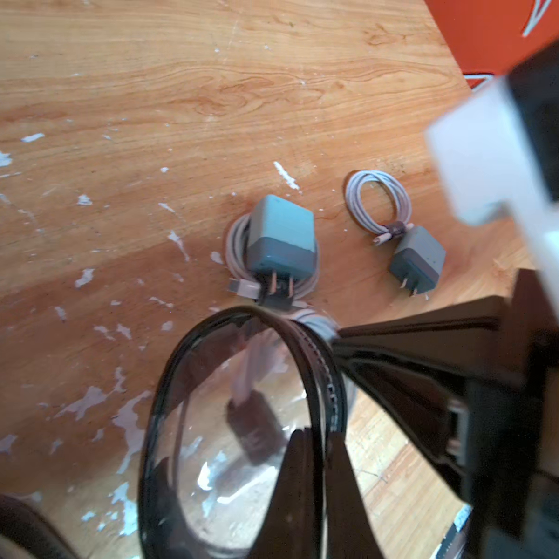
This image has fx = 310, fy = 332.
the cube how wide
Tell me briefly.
My estimate is 1.8 inches.
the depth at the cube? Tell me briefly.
Close to 10.7 inches.
